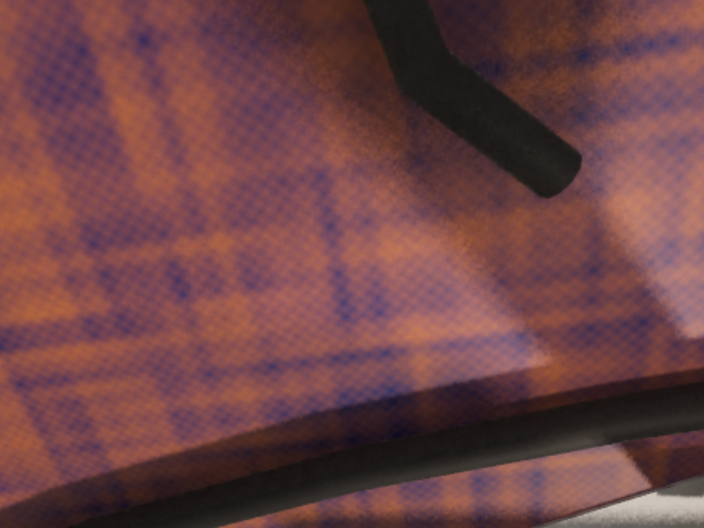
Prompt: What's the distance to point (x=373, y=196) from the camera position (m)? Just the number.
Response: 0.078

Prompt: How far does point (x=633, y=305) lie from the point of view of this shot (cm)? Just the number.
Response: 8.7

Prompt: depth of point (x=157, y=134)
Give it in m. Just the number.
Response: 0.073

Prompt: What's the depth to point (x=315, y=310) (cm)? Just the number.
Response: 8.6

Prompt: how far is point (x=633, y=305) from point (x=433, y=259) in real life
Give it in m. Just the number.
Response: 0.027

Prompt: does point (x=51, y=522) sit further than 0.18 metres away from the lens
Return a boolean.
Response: false

